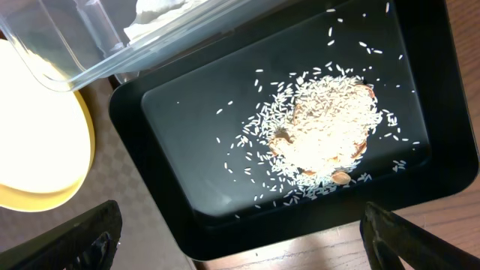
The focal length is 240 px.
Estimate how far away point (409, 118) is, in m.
0.224
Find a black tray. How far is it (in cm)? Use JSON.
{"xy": [169, 124], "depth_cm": 25.2}
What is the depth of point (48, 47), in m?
0.157
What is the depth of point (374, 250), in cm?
8.6
